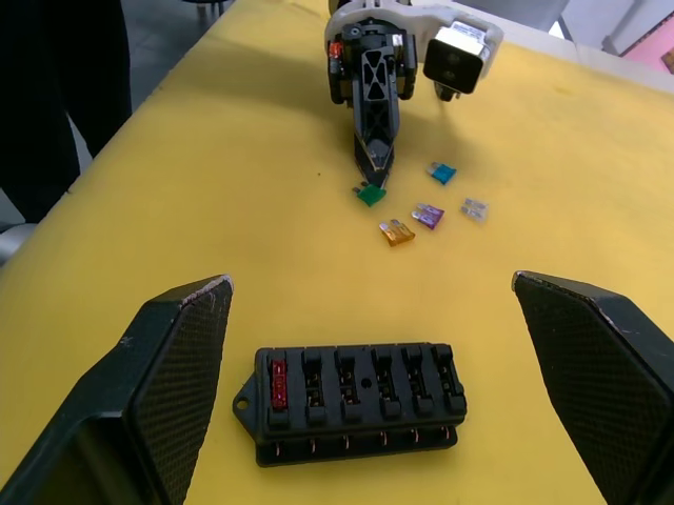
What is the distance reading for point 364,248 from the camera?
9.88 inches

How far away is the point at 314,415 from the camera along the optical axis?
0.160m

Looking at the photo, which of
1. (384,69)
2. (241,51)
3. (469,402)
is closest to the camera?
(469,402)

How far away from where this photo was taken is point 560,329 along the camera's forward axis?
8.4 centimetres

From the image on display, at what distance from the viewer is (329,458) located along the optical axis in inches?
6.66

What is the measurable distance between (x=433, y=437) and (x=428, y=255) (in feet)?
0.374

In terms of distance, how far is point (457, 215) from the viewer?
0.948 feet

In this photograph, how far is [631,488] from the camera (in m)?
0.064

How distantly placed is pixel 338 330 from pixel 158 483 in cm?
15.7

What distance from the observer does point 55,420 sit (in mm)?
55

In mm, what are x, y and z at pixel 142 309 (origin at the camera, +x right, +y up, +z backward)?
(-36, -11, -74)

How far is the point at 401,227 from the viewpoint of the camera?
0.265 m

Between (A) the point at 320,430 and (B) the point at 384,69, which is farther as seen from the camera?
(B) the point at 384,69

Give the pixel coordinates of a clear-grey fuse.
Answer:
[474,209]

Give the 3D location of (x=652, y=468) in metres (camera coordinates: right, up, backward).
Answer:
(0.047, -0.033, -0.060)

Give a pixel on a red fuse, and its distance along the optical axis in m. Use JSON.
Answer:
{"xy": [278, 385], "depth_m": 0.168}

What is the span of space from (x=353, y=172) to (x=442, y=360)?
15.0 centimetres

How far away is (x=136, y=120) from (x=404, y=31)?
0.646 ft

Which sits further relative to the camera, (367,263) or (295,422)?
(367,263)
